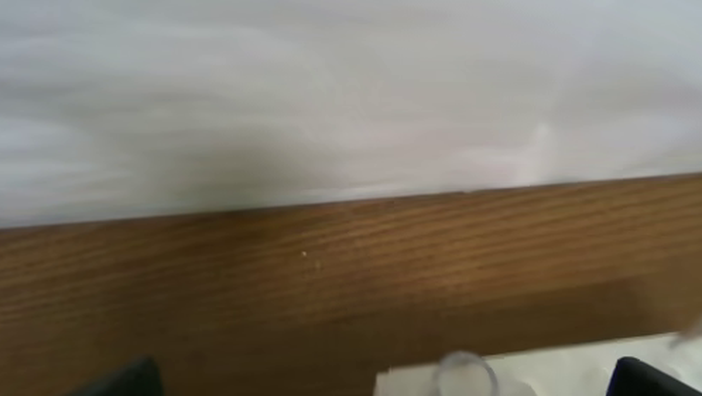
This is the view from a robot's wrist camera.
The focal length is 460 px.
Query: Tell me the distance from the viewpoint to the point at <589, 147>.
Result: 29.7 centimeters.
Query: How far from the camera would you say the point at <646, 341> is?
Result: 15.8 centimeters.
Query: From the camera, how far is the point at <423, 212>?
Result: 30.6 centimeters.
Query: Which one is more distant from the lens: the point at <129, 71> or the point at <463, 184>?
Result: The point at <463, 184>.
